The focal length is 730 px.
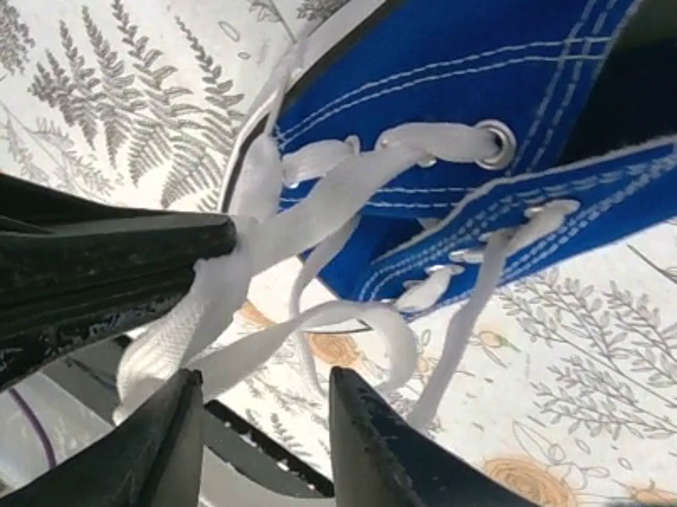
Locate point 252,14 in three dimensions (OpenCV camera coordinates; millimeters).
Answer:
(-28, -76, 234)

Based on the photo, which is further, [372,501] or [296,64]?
[296,64]

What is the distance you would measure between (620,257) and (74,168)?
24.6cm

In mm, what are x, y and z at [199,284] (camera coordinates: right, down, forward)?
(-28, 6, 142)

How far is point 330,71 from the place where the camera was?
19.4 centimetres

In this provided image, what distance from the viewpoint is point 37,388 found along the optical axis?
1.888 feet

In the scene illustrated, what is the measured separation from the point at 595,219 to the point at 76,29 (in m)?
0.22

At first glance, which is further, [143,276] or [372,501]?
[143,276]

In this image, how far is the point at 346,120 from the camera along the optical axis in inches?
7.26

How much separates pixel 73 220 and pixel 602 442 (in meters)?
0.21

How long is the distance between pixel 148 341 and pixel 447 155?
71 millimetres

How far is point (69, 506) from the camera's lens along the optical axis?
72 millimetres

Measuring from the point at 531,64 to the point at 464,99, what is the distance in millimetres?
17

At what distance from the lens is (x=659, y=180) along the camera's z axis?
13.3 cm

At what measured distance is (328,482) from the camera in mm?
417

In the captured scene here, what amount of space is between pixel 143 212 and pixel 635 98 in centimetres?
10.3

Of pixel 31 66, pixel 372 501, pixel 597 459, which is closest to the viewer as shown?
pixel 372 501

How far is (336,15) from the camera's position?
0.657ft

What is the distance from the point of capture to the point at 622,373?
0.25m

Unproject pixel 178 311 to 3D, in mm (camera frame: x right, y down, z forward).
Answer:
(-32, 11, 141)

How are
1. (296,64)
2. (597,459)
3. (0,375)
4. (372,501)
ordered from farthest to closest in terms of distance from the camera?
(597,459)
(296,64)
(0,375)
(372,501)

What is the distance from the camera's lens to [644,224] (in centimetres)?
14.9

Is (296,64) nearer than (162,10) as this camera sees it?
Yes
